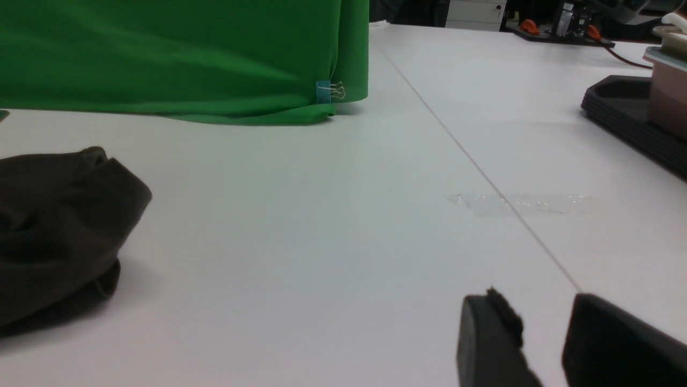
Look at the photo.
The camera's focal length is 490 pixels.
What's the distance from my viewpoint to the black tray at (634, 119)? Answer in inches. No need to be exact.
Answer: About 28 inches
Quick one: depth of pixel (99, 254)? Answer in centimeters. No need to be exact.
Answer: About 32 centimeters
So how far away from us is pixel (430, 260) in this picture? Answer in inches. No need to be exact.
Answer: About 17 inches
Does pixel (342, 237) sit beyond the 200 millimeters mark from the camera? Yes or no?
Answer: Yes
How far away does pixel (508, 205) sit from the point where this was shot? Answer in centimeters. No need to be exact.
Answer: About 52 centimeters
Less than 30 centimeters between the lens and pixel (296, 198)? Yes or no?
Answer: No
